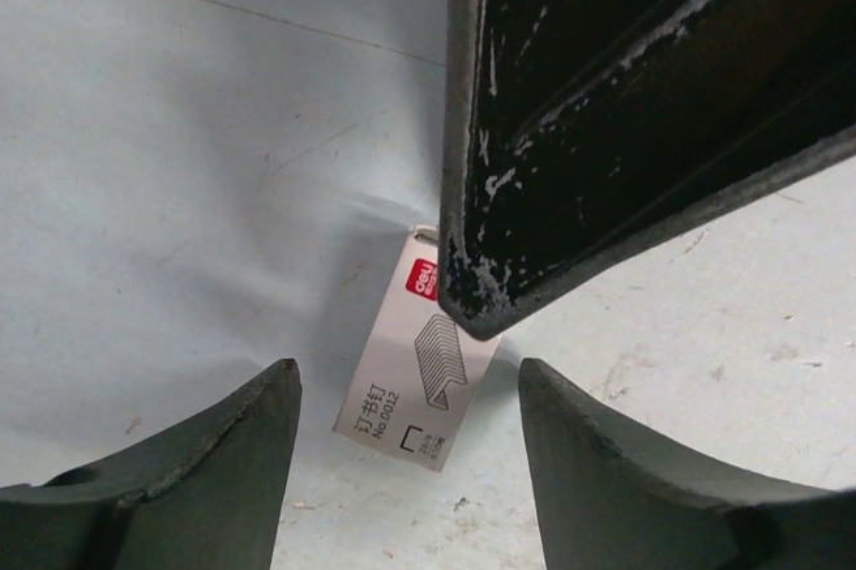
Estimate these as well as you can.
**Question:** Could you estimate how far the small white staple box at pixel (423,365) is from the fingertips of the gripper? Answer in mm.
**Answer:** 10 mm.

